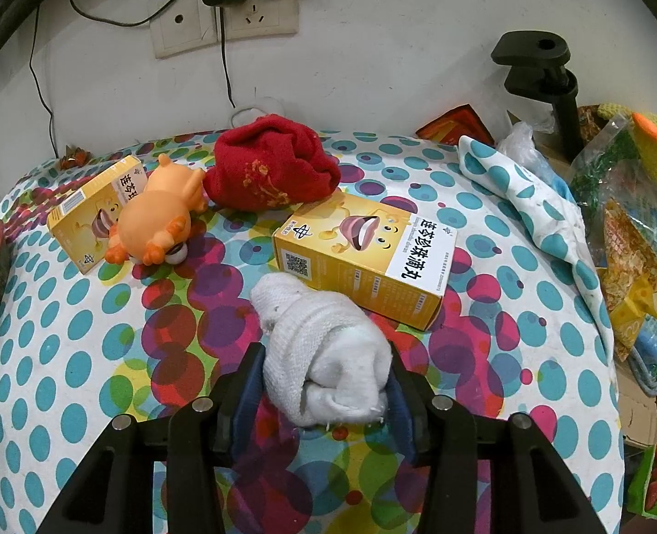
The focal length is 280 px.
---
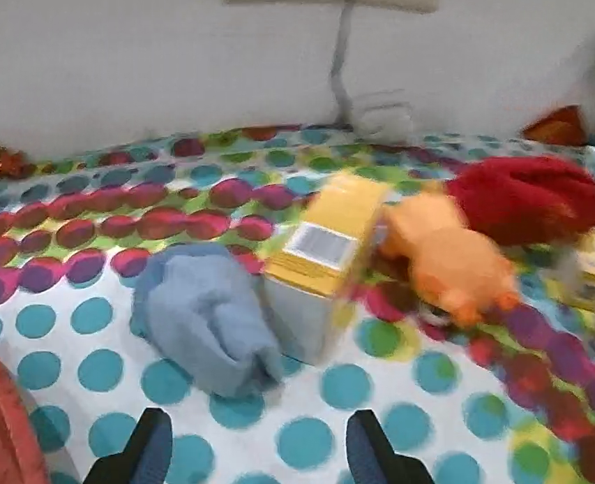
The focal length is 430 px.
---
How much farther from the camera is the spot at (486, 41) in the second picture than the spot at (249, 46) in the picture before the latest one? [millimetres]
111
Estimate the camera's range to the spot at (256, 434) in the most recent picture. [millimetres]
167
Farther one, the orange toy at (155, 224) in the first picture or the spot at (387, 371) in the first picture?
orange toy at (155, 224) in the first picture
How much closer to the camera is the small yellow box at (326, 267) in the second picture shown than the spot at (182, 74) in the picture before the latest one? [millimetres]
70
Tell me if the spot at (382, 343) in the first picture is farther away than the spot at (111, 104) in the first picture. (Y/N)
N
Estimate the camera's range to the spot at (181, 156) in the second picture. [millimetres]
325
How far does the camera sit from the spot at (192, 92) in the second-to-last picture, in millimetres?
260
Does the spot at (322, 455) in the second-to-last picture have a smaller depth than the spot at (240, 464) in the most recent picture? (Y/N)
Y
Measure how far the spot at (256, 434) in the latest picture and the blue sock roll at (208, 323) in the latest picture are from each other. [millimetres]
56
